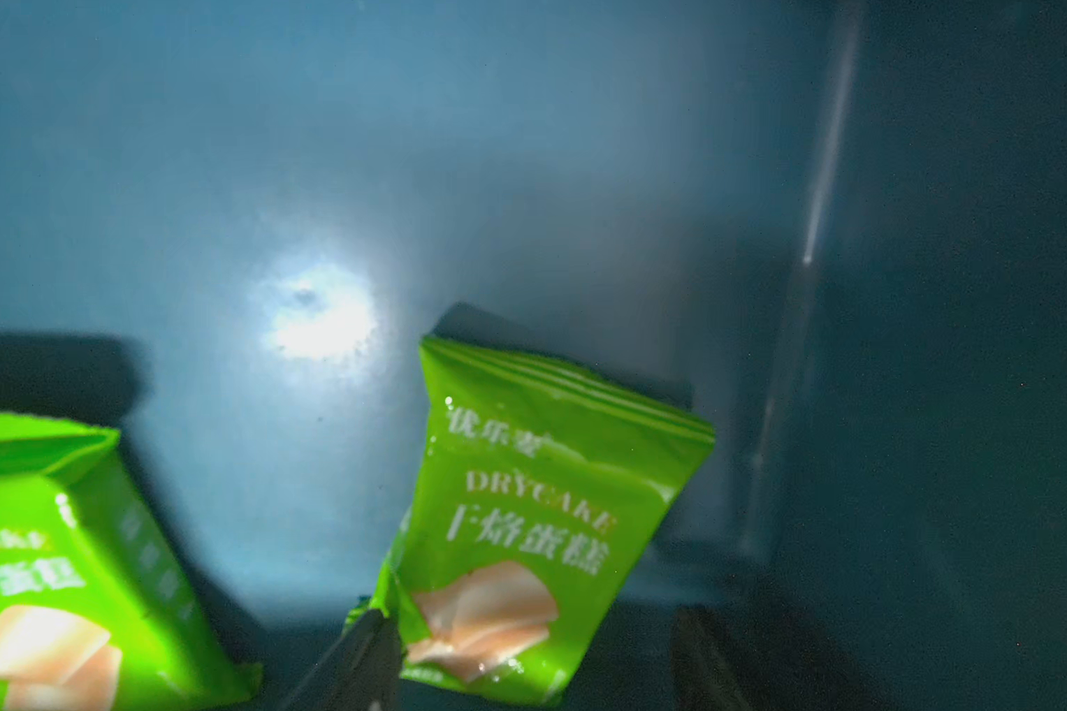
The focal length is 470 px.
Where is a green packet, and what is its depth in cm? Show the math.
Position in the image: (557, 466)
Edge pixels: (504, 700), (573, 364)
Apparent size = sqrt((573 - 504)^2 + (700 - 364)^2) = 343 px
True size: about 6.8 cm
Distance from the camera = focal length * true size / apparent size = 470 * 6.8 / 343 = 9.3 cm
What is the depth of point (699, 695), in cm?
7.8
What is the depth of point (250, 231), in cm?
8.5
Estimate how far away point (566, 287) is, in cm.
9.2
